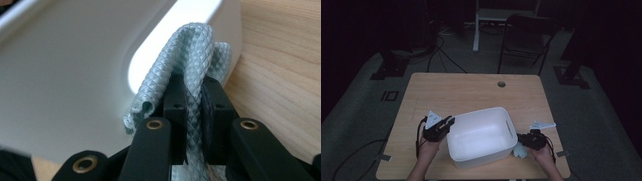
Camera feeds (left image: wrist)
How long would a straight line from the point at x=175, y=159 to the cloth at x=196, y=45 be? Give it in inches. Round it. 2 in
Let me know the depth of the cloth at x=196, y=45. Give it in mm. 102 mm
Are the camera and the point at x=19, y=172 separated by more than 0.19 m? yes
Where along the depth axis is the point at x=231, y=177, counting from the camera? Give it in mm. 71 mm
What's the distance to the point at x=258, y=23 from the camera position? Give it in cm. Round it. 21 cm
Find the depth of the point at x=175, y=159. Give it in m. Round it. 0.08 m
